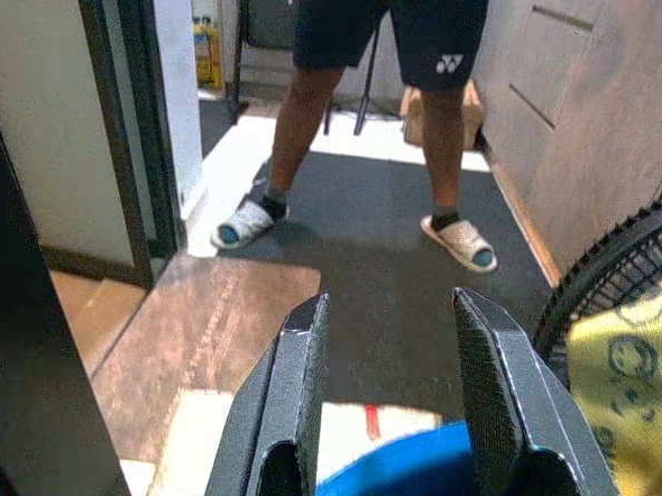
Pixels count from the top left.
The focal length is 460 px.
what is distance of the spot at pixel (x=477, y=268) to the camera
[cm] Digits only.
119.9
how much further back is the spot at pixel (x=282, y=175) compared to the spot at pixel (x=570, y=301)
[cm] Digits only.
85.7
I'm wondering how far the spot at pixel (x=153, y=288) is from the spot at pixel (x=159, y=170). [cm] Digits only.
26.6
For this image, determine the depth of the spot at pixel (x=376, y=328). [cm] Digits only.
99.4
